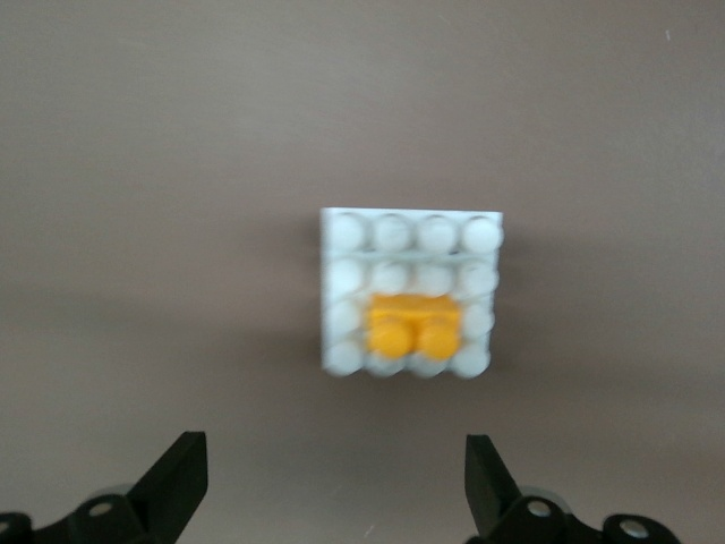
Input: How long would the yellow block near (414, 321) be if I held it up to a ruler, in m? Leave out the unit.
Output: 0.065
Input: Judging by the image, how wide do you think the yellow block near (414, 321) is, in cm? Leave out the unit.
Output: 4.3
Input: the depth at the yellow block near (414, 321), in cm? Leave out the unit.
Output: 30.0
